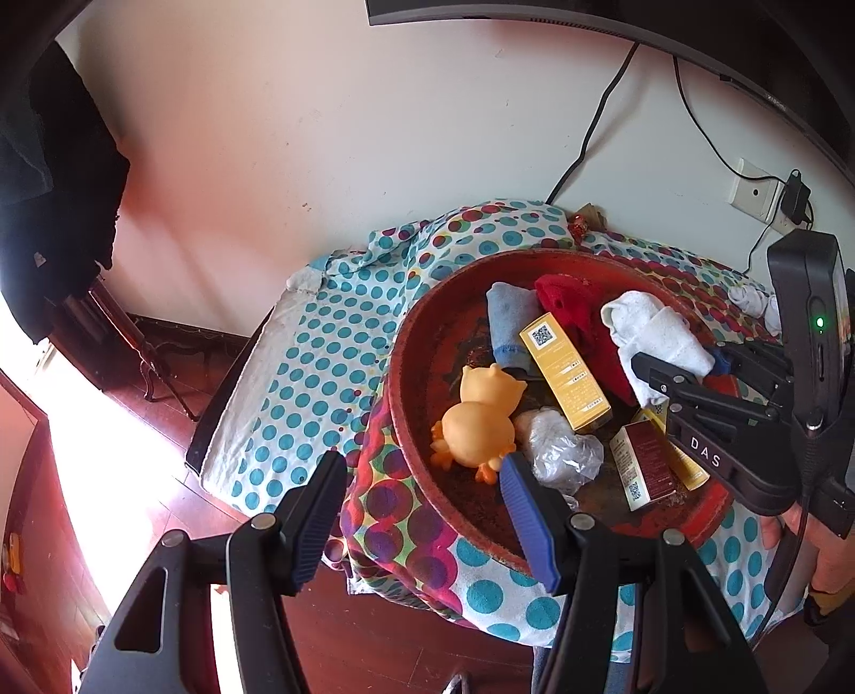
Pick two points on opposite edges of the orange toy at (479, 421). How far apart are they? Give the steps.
Real span ~ 4.7 cm
Edge pixels: (451, 407), (513, 439)
Span in the image = sqrt((513 - 451)**2 + (439 - 407)**2) = 70 px
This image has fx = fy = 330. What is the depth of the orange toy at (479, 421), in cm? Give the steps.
Distance = focal length * real span / span in the image = 330 * 4.7 / 70 = 22.2 cm
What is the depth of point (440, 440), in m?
0.21
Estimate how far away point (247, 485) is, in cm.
38.4
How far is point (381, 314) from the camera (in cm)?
55.1
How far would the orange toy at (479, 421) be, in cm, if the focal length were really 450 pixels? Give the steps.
Distance = focal length * real span / span in the image = 450 * 4.7 / 70 = 30.2 cm
